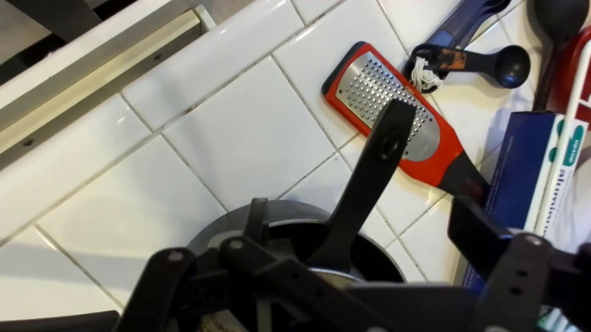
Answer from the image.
[INFO] camera proximity the spot at x=536, y=317 vs the spot at x=238, y=40: spot at x=536, y=317
[INFO] camera proximity the spot at x=493, y=110 vs the spot at x=81, y=75: spot at x=81, y=75
[INFO] camera proximity the spot at x=92, y=72 vs the spot at x=111, y=213: spot at x=111, y=213
[INFO] depth reading for the spot at x=334, y=134 (cm): 31
